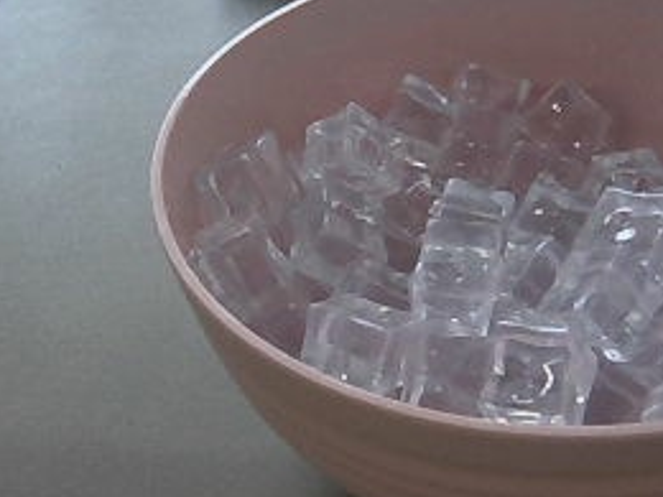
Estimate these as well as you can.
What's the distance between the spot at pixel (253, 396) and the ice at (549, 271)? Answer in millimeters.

The distance separating the spot at pixel (253, 396) and the ice at (549, 271) is roughly 86 millimeters.

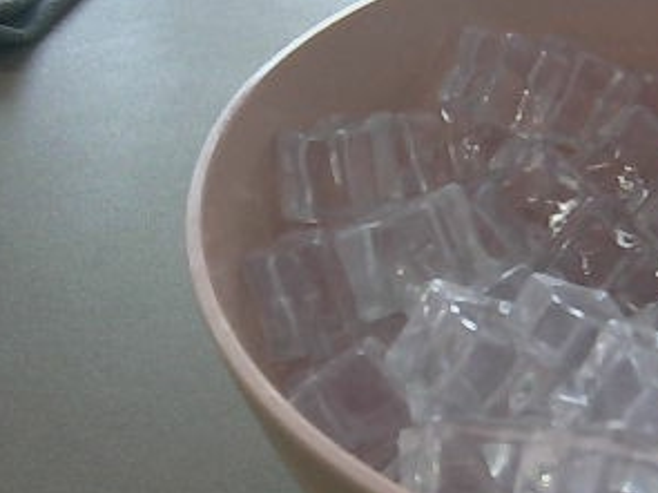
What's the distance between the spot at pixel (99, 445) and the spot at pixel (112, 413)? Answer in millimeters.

The distance separating the spot at pixel (99, 445) and the spot at pixel (112, 413) is roughly 12 millimeters.

